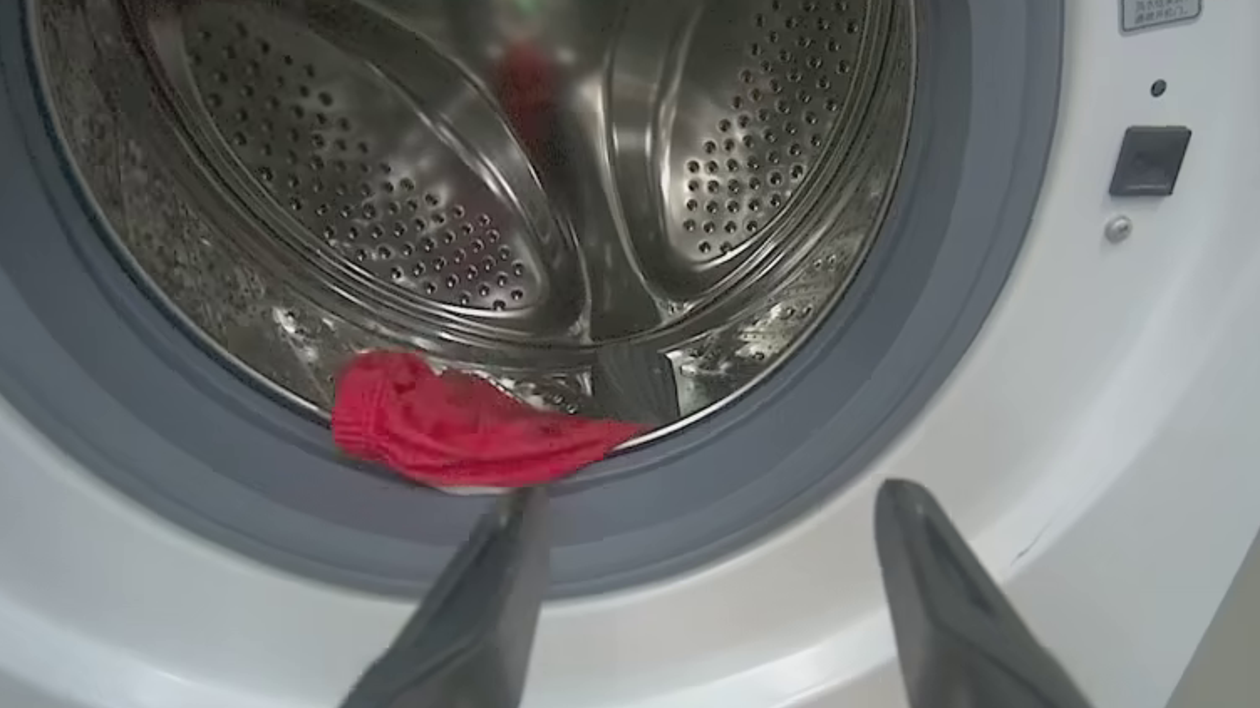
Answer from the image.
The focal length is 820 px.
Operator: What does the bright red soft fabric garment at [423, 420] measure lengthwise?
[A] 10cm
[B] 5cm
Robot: A
